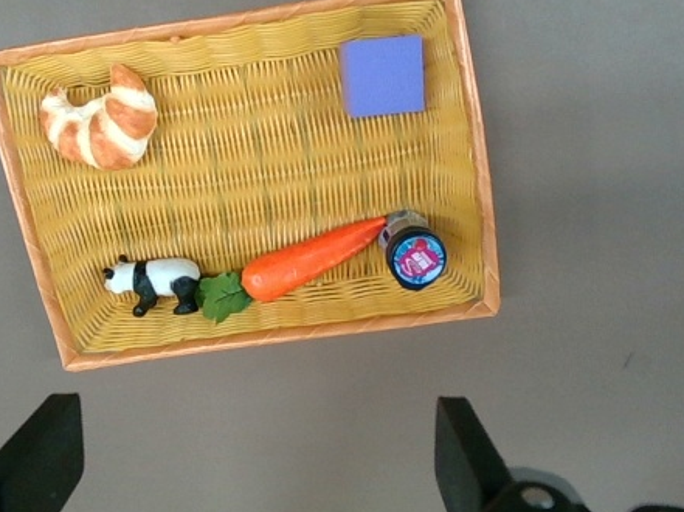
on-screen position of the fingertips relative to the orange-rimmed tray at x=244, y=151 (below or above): below
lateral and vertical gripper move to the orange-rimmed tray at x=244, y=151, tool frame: 3.9 centimeters to the left, then 7.7 centimeters up
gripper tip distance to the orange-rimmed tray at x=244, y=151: 41.3 centimeters
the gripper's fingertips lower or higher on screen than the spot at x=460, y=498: higher
